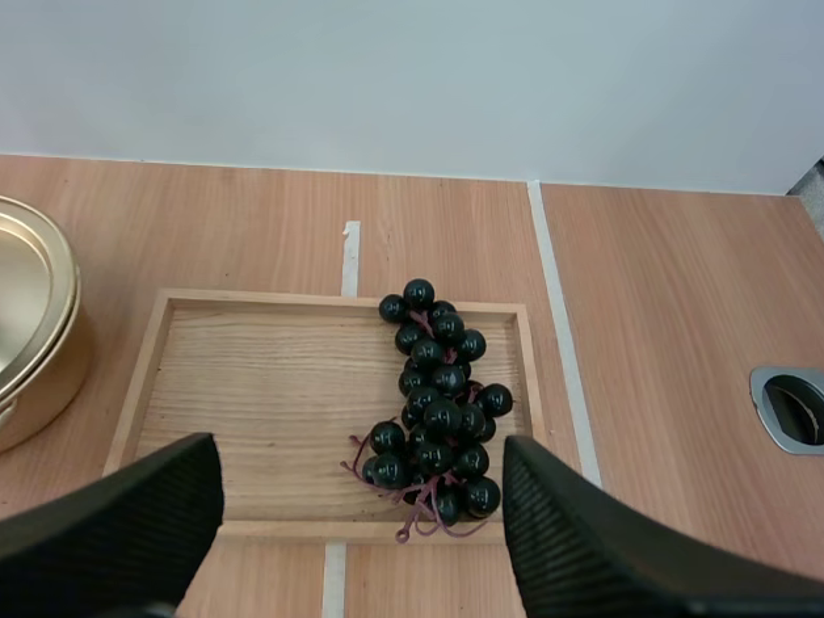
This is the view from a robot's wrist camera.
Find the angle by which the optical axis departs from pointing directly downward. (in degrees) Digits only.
32
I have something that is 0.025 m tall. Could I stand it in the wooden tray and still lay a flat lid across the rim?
No.
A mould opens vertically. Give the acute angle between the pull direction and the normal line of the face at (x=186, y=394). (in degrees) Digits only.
0
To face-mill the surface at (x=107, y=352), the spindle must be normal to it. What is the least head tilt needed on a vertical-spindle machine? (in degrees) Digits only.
0
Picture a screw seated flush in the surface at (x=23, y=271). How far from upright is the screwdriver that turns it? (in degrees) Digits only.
9
